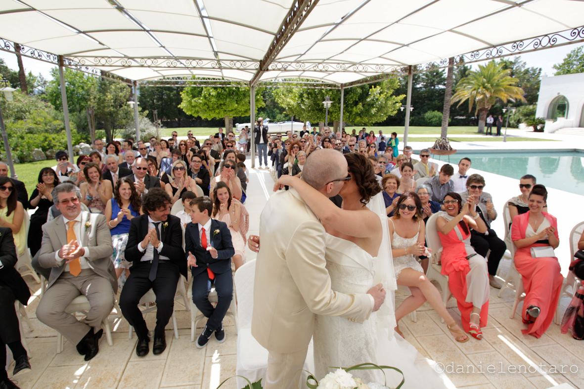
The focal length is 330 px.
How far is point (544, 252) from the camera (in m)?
3.682
